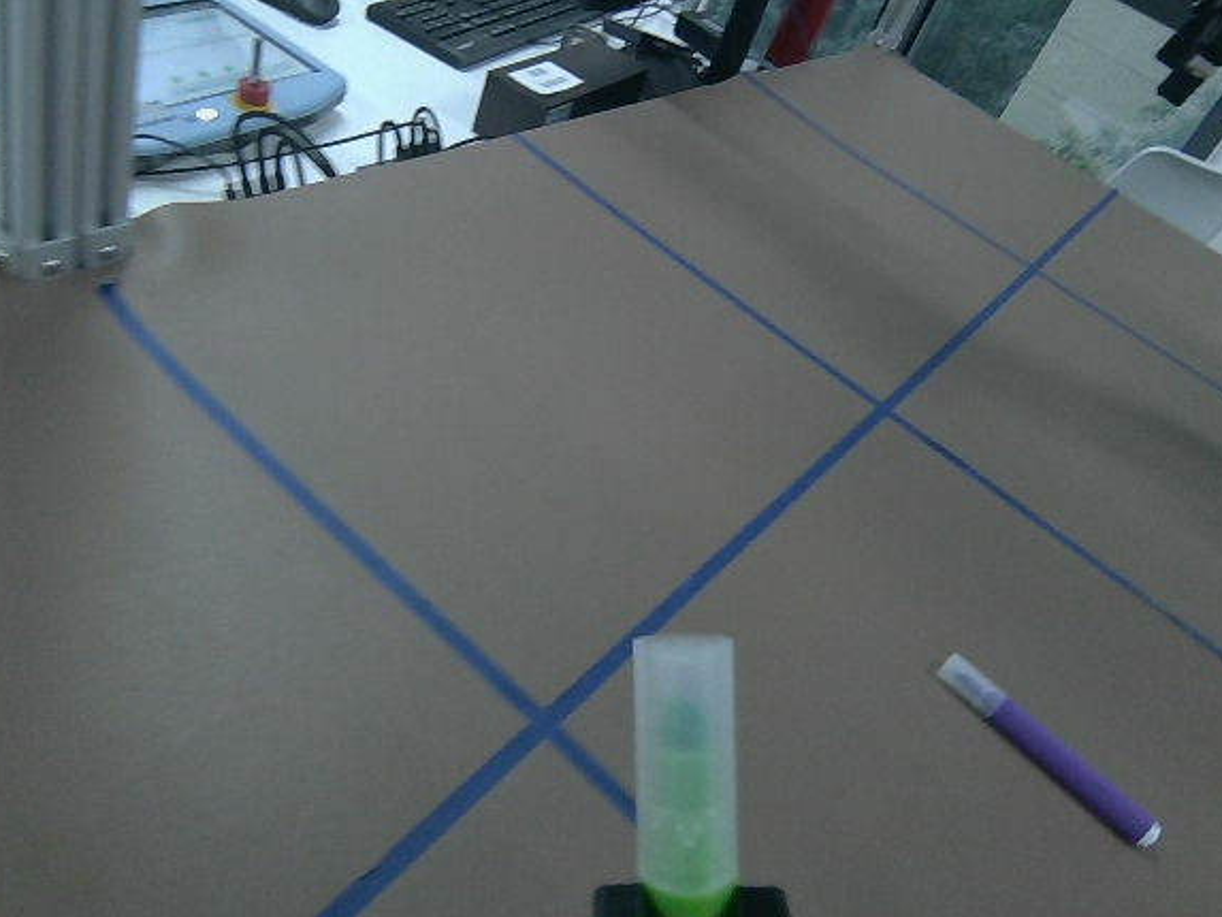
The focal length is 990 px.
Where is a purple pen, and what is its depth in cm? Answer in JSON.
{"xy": [1129, 822], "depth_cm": 51.5}
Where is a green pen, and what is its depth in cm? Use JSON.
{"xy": [685, 672], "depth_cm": 17.4}
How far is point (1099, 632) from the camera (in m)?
0.634
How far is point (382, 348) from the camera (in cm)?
60.1
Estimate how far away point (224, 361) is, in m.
0.550
